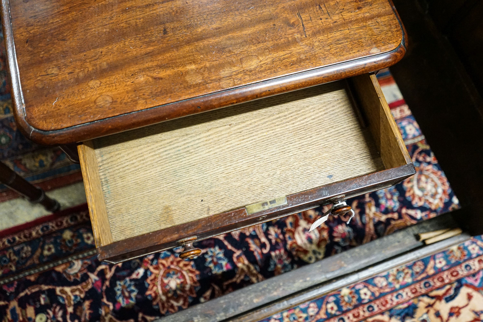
- What's the physical length of the open drawer?
- Around 460 millimetres, longest side.
- Where along the depth axis is the open drawer, counting from the camera?
- Roughly 598 millimetres from the viewpoint.
